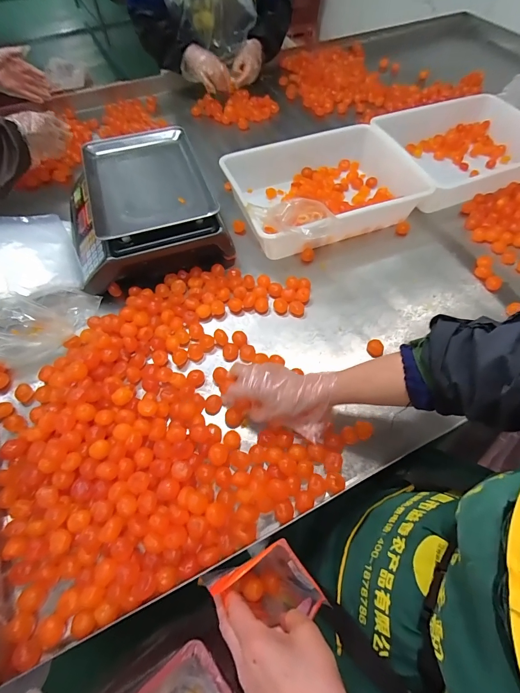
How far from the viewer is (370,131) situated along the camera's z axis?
2.729 feet

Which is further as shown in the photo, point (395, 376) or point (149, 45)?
point (149, 45)

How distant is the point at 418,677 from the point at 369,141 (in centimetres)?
100.8

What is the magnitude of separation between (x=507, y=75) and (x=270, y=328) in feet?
4.19

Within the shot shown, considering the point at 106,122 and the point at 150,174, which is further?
the point at 106,122

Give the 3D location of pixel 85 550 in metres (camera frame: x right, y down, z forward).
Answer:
(-0.239, 0.280, 0.443)

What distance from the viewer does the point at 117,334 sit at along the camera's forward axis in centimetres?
60.8

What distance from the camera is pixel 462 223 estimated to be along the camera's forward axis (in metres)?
0.79

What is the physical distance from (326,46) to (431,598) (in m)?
1.62

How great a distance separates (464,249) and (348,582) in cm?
72.1

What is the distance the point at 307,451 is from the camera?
0.52 metres

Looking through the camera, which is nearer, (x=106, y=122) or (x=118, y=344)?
(x=118, y=344)

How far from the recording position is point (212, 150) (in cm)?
90.9

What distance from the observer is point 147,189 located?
2.142 ft

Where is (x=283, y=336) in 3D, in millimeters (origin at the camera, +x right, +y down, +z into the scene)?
(48, -20, 652)

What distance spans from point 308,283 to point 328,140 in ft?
1.41

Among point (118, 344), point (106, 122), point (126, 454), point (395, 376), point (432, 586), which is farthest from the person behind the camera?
point (106, 122)

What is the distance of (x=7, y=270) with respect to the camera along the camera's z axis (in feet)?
2.10

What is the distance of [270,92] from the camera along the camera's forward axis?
108.0 centimetres

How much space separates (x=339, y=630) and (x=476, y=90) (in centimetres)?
149.9

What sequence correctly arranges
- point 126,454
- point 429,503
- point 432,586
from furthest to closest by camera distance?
point 126,454 > point 429,503 > point 432,586

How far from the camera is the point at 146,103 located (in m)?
1.02

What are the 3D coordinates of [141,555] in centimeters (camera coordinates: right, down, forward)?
(-16.5, 29.0, 44.8)
